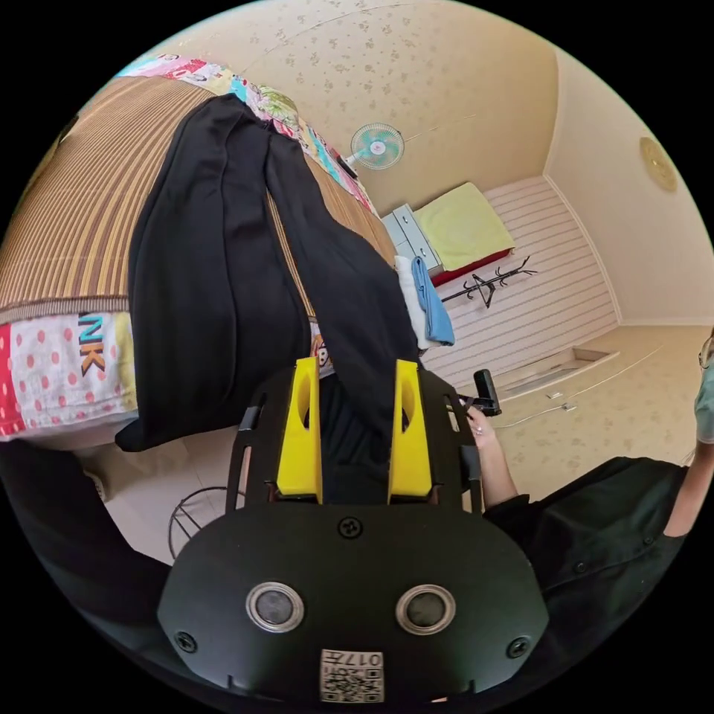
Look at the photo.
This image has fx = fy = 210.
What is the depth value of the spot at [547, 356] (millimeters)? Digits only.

2096

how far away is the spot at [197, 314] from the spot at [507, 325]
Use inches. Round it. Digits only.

118

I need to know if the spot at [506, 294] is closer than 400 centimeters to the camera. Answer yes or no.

yes

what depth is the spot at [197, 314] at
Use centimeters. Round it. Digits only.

18

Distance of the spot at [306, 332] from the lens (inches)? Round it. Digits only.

13

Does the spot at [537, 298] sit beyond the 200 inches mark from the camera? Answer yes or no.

no

